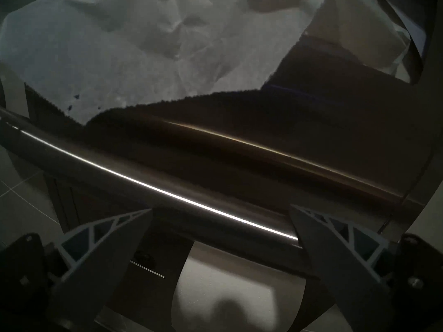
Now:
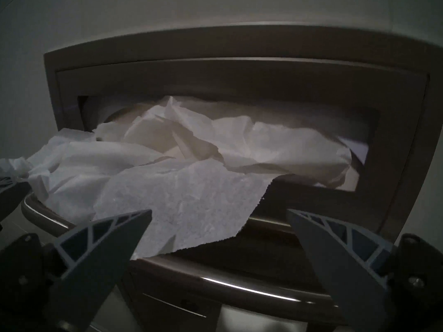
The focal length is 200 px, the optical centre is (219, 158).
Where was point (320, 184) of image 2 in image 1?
[368, 69]
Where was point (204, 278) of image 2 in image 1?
[168, 194]
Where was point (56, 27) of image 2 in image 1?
out of view
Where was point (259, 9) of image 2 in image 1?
out of view
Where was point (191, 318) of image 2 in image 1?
[145, 277]
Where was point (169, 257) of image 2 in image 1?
[120, 162]
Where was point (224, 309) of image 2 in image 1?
[189, 261]
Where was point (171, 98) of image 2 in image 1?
out of view
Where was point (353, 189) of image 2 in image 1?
[408, 85]
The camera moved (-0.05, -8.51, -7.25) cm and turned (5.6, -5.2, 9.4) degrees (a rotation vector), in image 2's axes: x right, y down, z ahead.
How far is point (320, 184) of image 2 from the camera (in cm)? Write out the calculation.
Same point in image 1: (368, 69)
Lens distortion: too large to triangulate
Depth ≈ 18.1 cm
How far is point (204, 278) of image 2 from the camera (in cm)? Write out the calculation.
Same point in image 1: (168, 194)
Lens distortion: too large to triangulate
Depth ≈ 19.9 cm
